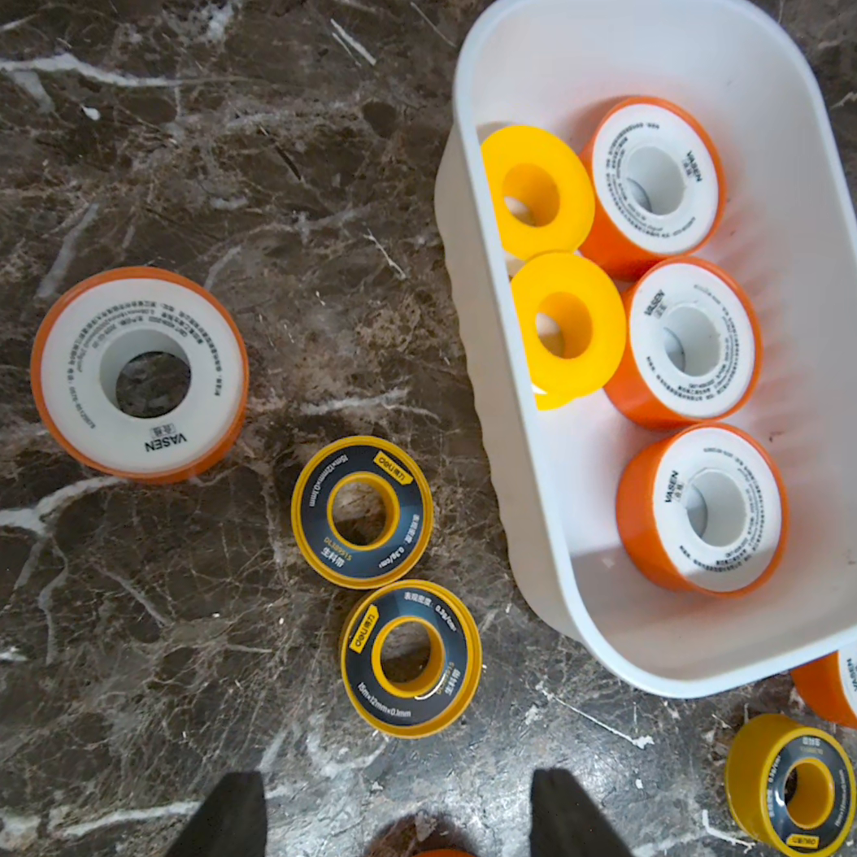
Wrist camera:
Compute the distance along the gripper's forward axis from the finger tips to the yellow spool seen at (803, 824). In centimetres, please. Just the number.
9.2

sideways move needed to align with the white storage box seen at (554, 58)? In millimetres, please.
right by 69

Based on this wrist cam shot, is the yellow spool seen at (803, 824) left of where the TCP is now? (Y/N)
N

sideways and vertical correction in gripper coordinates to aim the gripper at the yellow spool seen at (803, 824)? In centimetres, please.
right by 18.5, down by 15.0

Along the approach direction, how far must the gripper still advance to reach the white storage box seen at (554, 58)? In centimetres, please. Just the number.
22.3

